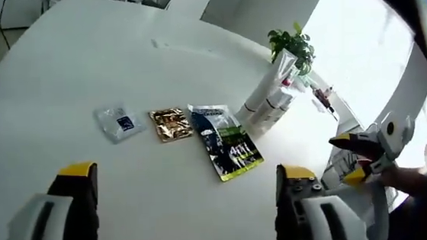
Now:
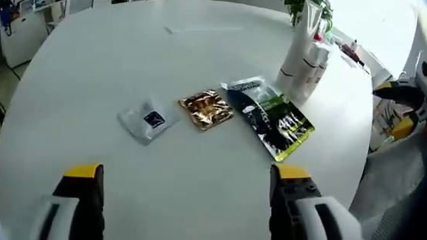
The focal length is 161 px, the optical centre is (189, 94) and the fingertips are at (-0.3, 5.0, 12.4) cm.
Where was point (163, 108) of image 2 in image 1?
[134, 115]
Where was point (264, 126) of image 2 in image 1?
[216, 149]
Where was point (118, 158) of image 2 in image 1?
[89, 150]
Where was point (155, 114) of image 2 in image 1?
[127, 119]
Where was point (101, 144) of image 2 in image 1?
[76, 135]
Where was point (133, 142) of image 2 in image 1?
[104, 139]
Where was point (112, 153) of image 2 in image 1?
[85, 146]
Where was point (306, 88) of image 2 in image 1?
[264, 124]
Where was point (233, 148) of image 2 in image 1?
[187, 162]
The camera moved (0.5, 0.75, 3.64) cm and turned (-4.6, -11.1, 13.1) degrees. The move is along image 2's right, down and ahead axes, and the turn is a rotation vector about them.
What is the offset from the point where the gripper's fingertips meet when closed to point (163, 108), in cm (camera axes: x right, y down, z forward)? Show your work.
Match in image 1: (134, 115)
Lens distortion: small
Corrected for the turn = (134, 115) rotated by (4.6, 11.1, -13.1) degrees = (172, 109)
Disparity in x = 172 - 163 = 9 px, too small to triangulate
Estimated depth: about 22.7 cm
Right of the camera = (x - centre x) * depth / focal length = (163 - 189) * 22.7 / 161 = -3.7 cm
Down from the camera = (y - centre y) * depth / focal length = (108 - 94) * 22.7 / 161 = 2.0 cm
Offset = (right, down, depth) - fingertips = (-3.7, 2.0, 22.7) - (-0.3, 5.0, 12.4) = (-3.4, -3.0, 10.3) cm
If I closed now, would that point be between the fingertips? no
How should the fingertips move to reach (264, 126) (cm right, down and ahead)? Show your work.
Match in image 1: (216, 149)
Lens distortion: small
Corrected for the turn = (216, 149) rotated by (4.6, 11.1, -13.1) degrees = (259, 126)
Disparity in x = 259 - 264 = -5 px, too small to triangulate
Estimated depth: about 21.2 cm
Right of the camera: about 10.9 cm
Down from the camera: about 4.7 cm
Offset = (right, down, depth) - fingertips = (10.9, 4.7, 21.2) - (-0.3, 5.0, 12.4) = (11.2, -0.3, 8.8) cm
If I closed now, would that point be between the fingertips? no
